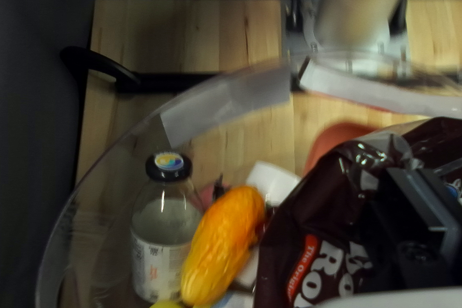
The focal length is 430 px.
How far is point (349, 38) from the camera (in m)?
0.572
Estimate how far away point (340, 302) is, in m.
0.078
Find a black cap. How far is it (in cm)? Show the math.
Location: (167, 166)
Edges: (145, 167), (191, 167)
Span in pixels = 191 - 145 = 46 px
Actual span ≈ 4.0 cm
Distance = focal length × actual span / span in pixels = 430 × 4.0 / 46 = 37.4 cm
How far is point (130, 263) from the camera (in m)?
0.440
